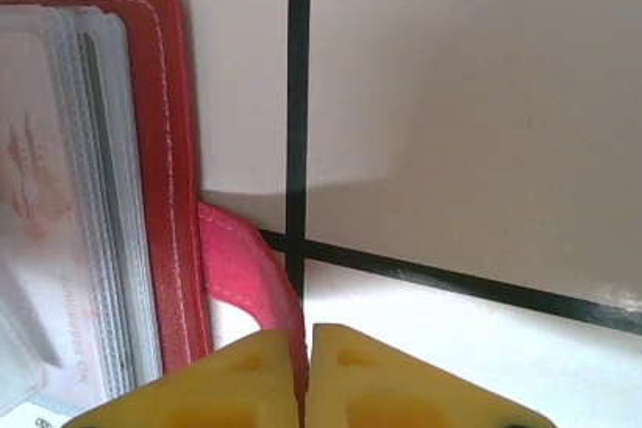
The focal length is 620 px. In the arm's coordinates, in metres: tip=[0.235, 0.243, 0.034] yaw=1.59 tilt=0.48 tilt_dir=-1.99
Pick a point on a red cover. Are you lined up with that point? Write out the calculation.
Red cover: pixel (236, 266)
Going straight down, the gripper lands at: (354, 291)
Offset right in the picture ≈ -0.022 m
Offset up in the picture ≈ 0.002 m
Picture right, in the arm's axes = (cos(yaw), sin(yaw)) = (cos(1.59), sin(1.59)) = (-0.019, 1.000)
Picture up, in the arm's axes = (-sin(yaw), cos(yaw)) = (-1.000, -0.019)
Move = offset right × picture right + offset up × picture up = -0.022 × (-0.019, 1.000) + 0.002 × (-1.000, -0.019) = (-0.002, -0.022) m
New position = tip + move = (0.235, 0.243) + (-0.002, -0.022) = (0.233, 0.221) m
Distance to move = √((-0.002)² + (-0.022)²) = 0.022 m
Lined up (within 0.02 m)? 0.022 ≥ 0.02, so no
